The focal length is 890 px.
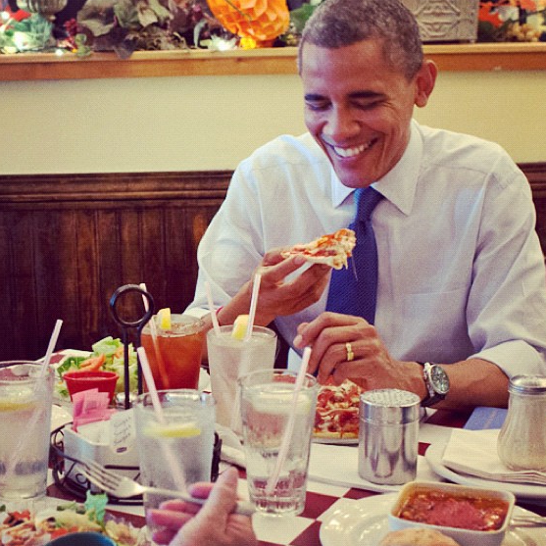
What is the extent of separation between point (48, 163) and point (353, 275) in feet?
5.20

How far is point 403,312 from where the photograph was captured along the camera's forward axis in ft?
7.41

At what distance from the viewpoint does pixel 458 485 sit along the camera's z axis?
1.15 metres

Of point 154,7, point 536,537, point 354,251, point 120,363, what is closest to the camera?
point 536,537

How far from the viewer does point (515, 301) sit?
207cm

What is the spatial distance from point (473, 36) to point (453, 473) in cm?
220

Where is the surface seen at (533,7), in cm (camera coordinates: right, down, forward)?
(96, -97, 326)

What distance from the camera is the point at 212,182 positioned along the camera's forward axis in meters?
3.26

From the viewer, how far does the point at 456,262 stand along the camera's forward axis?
2229mm

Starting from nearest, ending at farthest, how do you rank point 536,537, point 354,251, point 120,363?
point 536,537, point 120,363, point 354,251

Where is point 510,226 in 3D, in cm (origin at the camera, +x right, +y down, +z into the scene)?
(59, -11, 220)

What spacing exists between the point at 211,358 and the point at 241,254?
2.84ft

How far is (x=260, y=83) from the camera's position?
10.5 ft

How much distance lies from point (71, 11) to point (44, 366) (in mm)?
2378

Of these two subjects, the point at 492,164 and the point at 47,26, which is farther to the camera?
the point at 47,26

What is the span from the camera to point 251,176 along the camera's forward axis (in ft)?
8.09

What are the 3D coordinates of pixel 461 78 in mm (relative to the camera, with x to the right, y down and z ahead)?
(677, -698, 3193)

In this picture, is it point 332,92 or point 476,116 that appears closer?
point 332,92

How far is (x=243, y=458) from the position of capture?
55.4 inches

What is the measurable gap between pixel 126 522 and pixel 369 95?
1.26 meters

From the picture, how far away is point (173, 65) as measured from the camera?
3.18 metres

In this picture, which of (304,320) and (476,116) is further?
(476,116)

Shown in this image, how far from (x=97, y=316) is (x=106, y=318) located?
4 centimetres
